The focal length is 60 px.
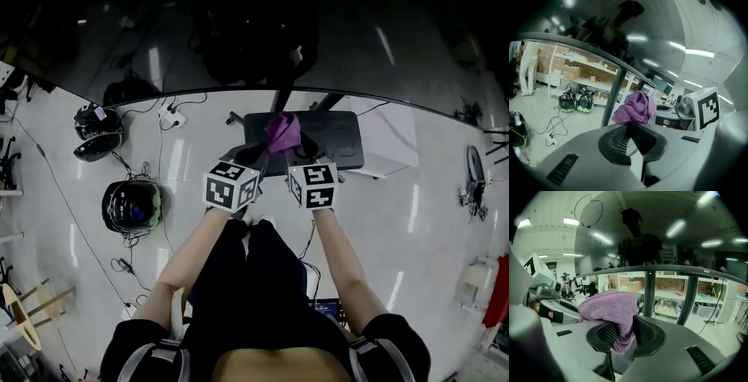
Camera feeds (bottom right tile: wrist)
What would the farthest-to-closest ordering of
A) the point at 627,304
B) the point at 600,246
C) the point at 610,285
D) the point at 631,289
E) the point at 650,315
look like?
1. the point at 610,285
2. the point at 631,289
3. the point at 650,315
4. the point at 600,246
5. the point at 627,304

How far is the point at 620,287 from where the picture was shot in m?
1.90

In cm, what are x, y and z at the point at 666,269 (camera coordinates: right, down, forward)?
(9.5, -4.2, 11.7)

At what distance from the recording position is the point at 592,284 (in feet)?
7.02

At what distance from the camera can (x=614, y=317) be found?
71 millimetres

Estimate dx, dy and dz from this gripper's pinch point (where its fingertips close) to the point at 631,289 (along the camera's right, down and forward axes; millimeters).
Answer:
(122, 18, 1351)

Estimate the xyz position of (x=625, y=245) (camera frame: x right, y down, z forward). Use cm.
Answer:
(-0.6, -12.7, 14.9)

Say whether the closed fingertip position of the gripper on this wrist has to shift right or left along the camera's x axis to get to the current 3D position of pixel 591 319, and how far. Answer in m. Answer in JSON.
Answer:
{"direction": "left", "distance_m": 0.049}

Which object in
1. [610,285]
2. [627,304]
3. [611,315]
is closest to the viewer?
[611,315]

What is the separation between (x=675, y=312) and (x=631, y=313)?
5.264 feet

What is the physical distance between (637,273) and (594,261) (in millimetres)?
1358

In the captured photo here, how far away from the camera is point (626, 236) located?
5.53 inches

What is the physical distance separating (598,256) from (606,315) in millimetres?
230

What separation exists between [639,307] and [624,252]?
1.47 metres

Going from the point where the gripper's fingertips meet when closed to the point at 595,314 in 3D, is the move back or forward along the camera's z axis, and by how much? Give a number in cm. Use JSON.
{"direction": "back", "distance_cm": 3.5}

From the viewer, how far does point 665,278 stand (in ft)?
5.11

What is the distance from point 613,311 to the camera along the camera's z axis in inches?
2.96

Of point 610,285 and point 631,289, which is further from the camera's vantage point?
point 610,285

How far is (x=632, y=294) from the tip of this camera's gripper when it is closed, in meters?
0.04

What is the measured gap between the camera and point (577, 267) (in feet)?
0.98

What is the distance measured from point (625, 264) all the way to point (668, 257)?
0.386 feet

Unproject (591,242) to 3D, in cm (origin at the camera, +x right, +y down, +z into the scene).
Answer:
(-17.7, -21.9, 20.6)

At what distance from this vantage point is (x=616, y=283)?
2886 millimetres

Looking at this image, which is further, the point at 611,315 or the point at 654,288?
the point at 654,288

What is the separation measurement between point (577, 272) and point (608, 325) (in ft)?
1.39

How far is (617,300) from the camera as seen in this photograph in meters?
0.09

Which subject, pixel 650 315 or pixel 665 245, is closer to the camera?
pixel 665 245
